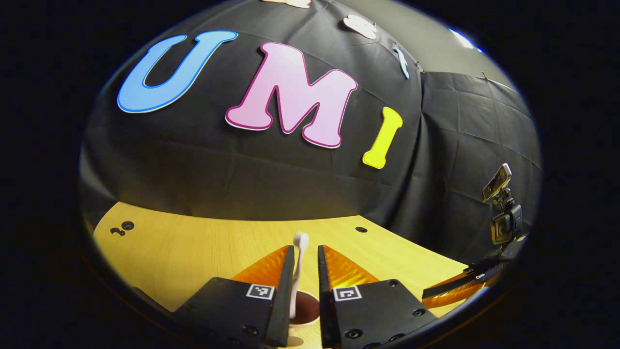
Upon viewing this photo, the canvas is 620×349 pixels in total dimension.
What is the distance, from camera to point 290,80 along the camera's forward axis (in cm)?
31.5

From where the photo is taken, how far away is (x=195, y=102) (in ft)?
0.742

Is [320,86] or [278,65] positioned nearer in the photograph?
[278,65]

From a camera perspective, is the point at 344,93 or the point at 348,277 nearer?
the point at 348,277

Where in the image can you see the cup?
(305,310)

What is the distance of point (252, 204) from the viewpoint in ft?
1.349

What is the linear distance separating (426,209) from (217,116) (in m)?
1.077

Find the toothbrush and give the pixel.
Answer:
(298, 271)

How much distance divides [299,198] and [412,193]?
0.712 meters

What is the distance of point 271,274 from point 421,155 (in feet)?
3.234

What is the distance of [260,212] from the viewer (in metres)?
0.434

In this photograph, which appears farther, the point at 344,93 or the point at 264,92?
the point at 344,93

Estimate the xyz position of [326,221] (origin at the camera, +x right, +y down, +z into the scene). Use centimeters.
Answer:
(6.4, 18.7, 58.5)

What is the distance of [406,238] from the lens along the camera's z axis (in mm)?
787

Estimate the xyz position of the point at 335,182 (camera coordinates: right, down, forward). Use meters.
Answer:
(0.085, 0.011, 0.520)

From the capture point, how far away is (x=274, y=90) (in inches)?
12.21

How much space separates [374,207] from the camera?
741 millimetres

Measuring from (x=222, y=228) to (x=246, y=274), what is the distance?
36.0cm

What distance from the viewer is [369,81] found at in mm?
444
